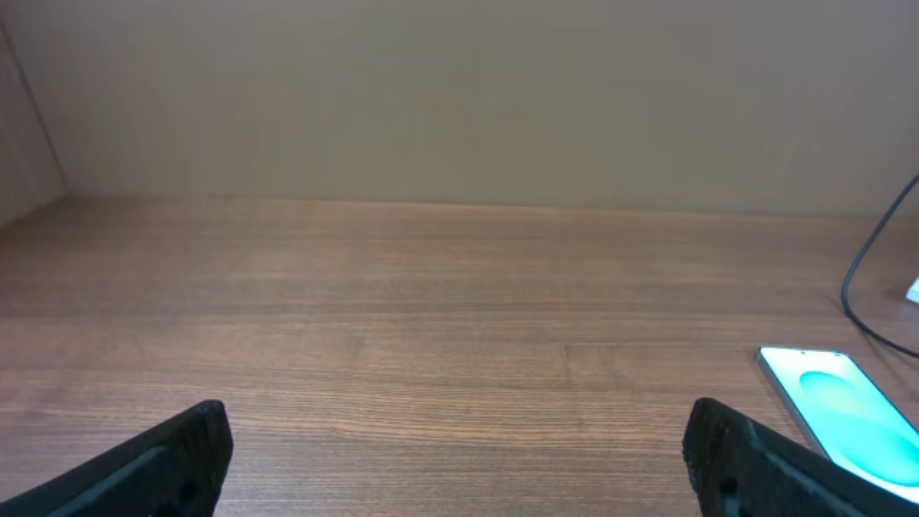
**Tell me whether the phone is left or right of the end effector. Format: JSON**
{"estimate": "right"}

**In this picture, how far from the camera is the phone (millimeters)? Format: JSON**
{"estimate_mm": 314}

